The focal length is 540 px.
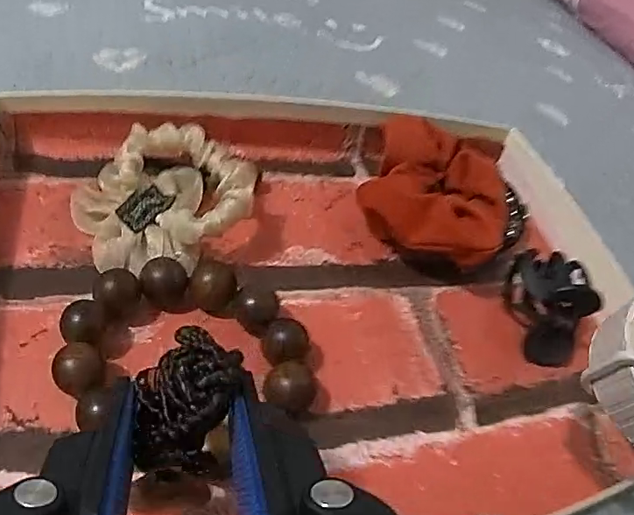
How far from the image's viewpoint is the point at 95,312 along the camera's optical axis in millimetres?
183

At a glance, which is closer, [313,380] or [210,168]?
[313,380]

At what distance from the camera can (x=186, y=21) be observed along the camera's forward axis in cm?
43.6

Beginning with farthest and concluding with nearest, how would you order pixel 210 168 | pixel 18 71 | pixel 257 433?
pixel 18 71 → pixel 210 168 → pixel 257 433

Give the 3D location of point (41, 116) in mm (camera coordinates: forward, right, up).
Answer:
(252, -142, 76)

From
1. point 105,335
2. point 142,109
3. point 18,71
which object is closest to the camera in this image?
point 105,335

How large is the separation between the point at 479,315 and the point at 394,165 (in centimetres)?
8.8

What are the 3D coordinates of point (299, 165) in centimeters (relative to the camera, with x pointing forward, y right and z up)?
(30.9, -0.9, 5.3)

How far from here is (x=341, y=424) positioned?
0.200 metres

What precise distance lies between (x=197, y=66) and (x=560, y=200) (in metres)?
0.267

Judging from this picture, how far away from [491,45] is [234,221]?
52.3 cm

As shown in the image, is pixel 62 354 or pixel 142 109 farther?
pixel 142 109

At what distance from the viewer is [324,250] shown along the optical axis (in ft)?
0.869

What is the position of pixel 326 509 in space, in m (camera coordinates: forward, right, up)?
(0.072, 0.003, -0.036)

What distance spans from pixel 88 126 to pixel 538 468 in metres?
0.277

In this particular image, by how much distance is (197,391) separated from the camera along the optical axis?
11.3cm

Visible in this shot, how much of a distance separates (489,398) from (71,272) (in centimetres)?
19.1

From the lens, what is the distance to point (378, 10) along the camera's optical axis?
23.47 inches

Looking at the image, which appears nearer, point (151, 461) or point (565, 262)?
point (151, 461)

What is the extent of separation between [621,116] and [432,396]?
541 millimetres

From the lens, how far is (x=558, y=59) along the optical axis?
0.669 meters

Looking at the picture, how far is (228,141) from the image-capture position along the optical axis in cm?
29.8

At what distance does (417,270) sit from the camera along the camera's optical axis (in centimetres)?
27.3
